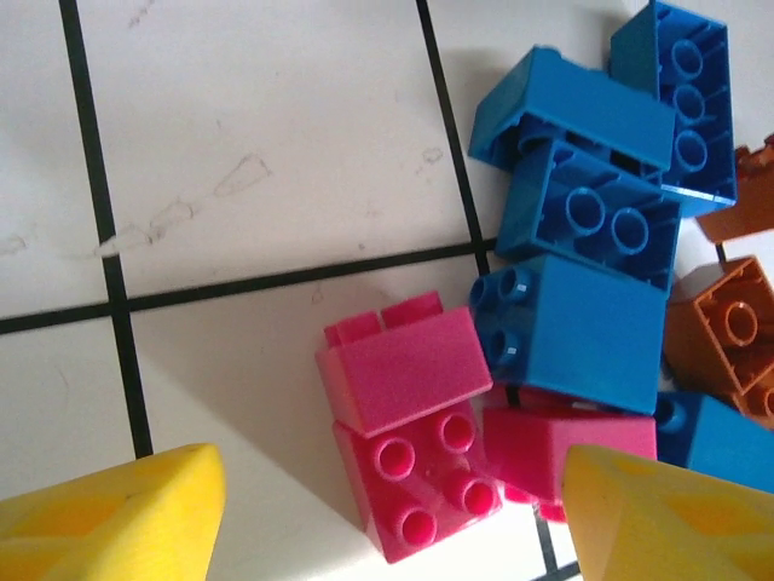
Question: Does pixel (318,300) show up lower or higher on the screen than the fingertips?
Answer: higher

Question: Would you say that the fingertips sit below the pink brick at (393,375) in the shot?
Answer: yes

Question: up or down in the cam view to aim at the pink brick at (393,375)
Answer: up

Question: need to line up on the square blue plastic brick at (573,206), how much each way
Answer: 5.2 centimeters right and 3.4 centimeters up

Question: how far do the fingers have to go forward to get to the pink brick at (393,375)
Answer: ~1.4 centimeters

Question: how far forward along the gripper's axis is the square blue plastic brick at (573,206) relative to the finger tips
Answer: ~6.5 centimeters

